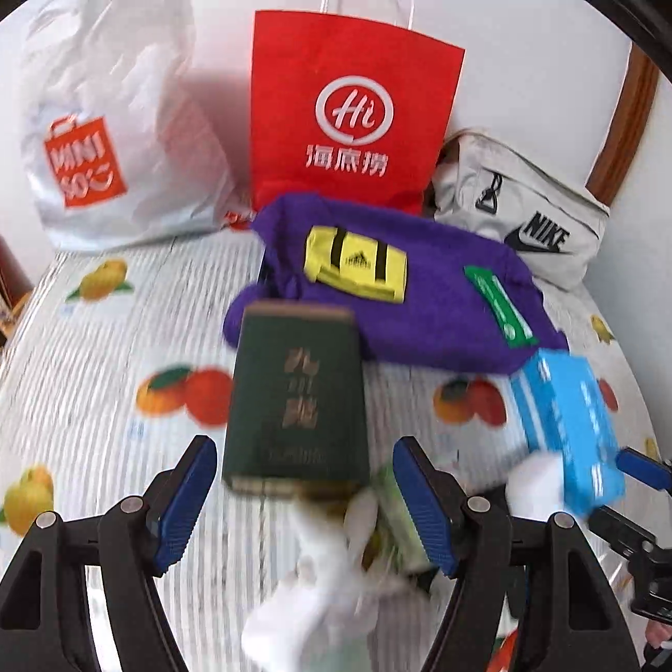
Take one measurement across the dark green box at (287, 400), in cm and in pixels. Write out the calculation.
Physical size: about 7.7 cm
Edge pixels: (231, 395), (365, 408)
Size in pixels = sqrt((365 - 231)^2 + (408 - 395)^2) = 135 px
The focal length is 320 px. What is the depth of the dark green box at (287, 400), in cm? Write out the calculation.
Distance from the camera = focal length * physical size / size in pixels = 320 * 7.7 / 135 = 18.3 cm
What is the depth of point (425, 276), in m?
0.34
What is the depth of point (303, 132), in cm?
28.9
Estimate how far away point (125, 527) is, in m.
0.06
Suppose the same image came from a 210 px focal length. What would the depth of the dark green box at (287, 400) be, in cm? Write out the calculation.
Distance from the camera = focal length * physical size / size in pixels = 210 * 7.7 / 135 = 12.0 cm
